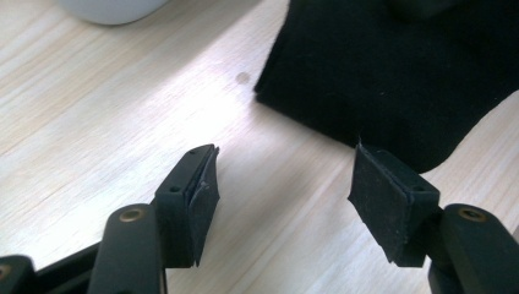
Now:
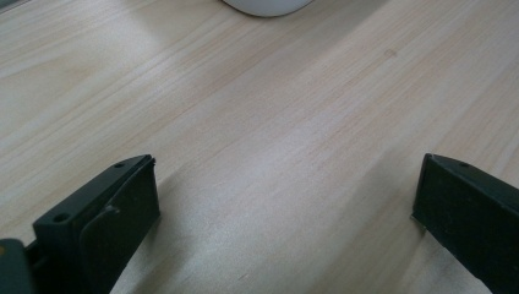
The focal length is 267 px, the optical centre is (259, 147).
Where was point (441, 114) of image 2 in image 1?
[277, 149]
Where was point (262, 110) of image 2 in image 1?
[97, 149]
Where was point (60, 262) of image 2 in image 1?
on the gripper
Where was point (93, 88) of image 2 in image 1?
out of view
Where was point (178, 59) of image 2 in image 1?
out of view
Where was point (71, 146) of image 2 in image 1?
out of view
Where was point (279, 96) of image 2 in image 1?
[117, 130]
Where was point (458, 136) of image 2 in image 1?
[287, 172]
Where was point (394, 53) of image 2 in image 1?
[248, 76]
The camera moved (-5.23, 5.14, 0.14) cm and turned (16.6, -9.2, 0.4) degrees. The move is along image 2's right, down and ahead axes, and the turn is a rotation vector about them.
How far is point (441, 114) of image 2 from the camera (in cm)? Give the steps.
Same point in image 1: (277, 149)
Lens distortion: small
Corrected for the turn = (277, 149) rotated by (-16.6, 9.2, -0.4) degrees = (323, 230)
Disparity in x = 323 - 441 = -118 px
Pixels from centre = 323 - 259 = 64 px
Depth = (focal length × move right - pixels from centre × move ahead) / disparity = (267 × (-5.23) - 64 × 0.14) / (-118) = (-1396.41 - 8.96) / (-118) = -1405.37 / (-118) = 11.9 cm
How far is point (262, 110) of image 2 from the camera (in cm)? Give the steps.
Same point in image 1: (97, 149)
Lens distortion: small
Corrected for the turn = (97, 149) rotated by (-16.6, 9.2, -0.4) degrees = (146, 226)
Disparity in x = 146 - 262 = -116 px
Pixels from centre = 146 - 259 = -113 px
Depth = (focal length × move right - pixels from centre × move ahead) / disparity = (267 × (-5.23) - (-113) × 0.14) / (-116) = (-1396.41 - (-15.82)) / (-116) = -1380.59 / (-116) = 11.9 cm
